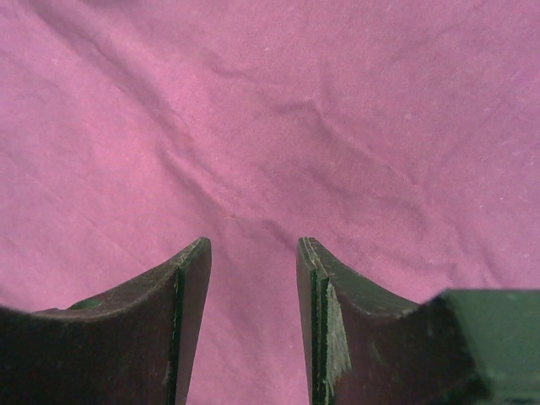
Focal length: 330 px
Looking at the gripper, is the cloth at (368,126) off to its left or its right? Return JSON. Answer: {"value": "right"}
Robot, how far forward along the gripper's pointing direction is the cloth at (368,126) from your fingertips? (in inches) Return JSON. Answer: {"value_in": 3.4}
